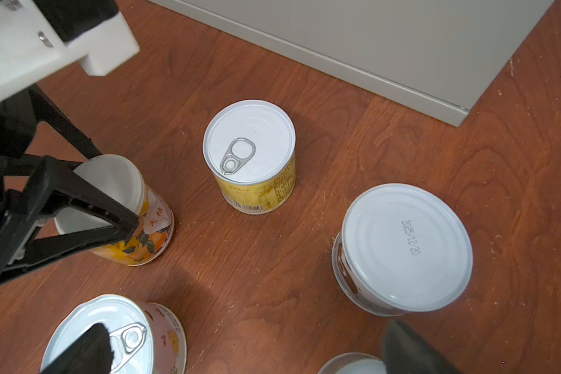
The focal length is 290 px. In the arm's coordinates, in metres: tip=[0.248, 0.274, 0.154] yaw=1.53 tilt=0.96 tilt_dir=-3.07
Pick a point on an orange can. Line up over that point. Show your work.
Orange can: at (151, 233)
Going straight down, the gripper lands at: (273, 336)
Offset right in the image ≈ -0.092 m
Offset up in the image ≈ 0.069 m
Image right, in the arm's axes = (cos(yaw), sin(yaw)) = (cos(1.53), sin(1.53)) = (0.041, 0.999)
Image up, in the arm's axes = (-sin(yaw), cos(yaw)) = (-0.999, 0.041)
Move = offset right × image right + offset up × image up = -0.092 × (0.041, 0.999) + 0.069 × (-0.999, 0.041) = (-0.073, -0.089) m
Target = tip + move = (0.248, 0.274) + (-0.073, -0.089) = (0.175, 0.185) m
Distance to move = √((-0.073)² + (-0.089)²) = 0.115 m
Lined up before moving (within 0.02 m)? 0.115 ≥ 0.02, so no
